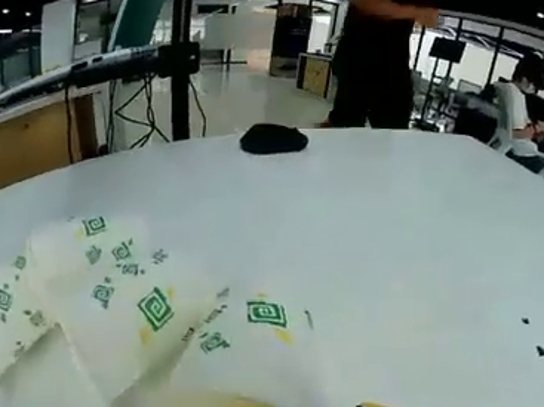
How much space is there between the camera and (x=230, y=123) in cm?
313.8

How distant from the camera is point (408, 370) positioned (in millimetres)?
161

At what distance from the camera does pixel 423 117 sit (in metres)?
3.911

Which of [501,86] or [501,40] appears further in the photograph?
[501,40]

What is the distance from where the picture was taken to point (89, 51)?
468.3cm

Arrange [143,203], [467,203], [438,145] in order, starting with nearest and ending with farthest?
1. [143,203]
2. [467,203]
3. [438,145]

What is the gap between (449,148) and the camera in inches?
23.75

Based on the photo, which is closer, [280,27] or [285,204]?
[285,204]

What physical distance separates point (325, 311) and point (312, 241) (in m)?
0.081

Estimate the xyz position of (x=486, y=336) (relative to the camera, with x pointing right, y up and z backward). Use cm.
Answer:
(16.2, -9.8, -17.9)

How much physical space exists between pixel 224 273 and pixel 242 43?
626.6 cm

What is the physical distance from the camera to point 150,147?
480mm

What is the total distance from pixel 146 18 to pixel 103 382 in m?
0.618

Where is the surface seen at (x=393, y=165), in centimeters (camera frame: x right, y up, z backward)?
(18.8, 6.5, -46.2)

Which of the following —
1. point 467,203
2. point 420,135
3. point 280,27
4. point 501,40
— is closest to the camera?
point 467,203

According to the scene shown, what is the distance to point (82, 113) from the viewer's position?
1611mm

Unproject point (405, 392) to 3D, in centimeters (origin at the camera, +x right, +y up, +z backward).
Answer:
(7.7, -11.2, -14.7)

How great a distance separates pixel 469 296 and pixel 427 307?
4.9 centimetres

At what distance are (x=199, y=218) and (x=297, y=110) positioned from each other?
144.82 inches

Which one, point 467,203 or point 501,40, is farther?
point 501,40

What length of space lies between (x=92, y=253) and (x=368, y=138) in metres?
0.526

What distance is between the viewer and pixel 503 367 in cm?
15.3

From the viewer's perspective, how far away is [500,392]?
136 mm
